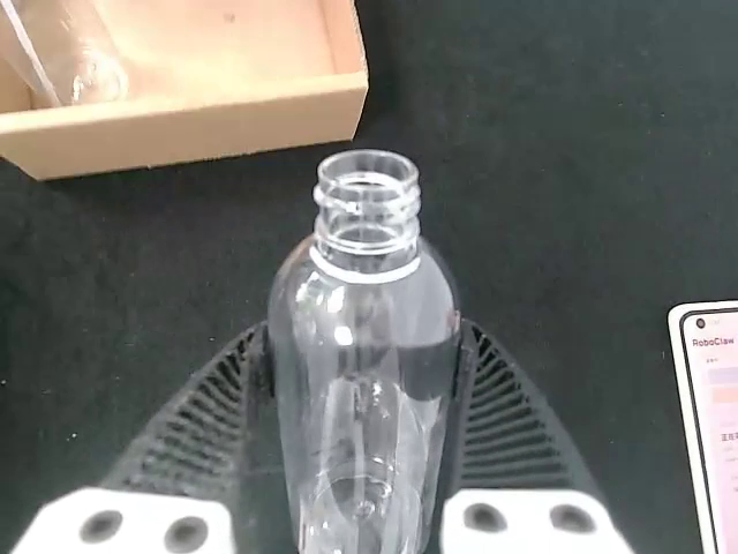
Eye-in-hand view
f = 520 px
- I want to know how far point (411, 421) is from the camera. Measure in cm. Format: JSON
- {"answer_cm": 11.9}
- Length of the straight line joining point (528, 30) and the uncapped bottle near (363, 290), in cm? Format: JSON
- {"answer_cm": 24.7}
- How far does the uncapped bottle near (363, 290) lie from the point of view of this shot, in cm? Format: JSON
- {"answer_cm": 10.8}
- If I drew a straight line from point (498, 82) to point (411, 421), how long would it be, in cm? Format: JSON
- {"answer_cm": 22.3}
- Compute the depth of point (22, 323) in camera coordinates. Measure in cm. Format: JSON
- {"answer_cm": 23.0}
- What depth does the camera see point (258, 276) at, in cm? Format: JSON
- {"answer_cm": 25.2}
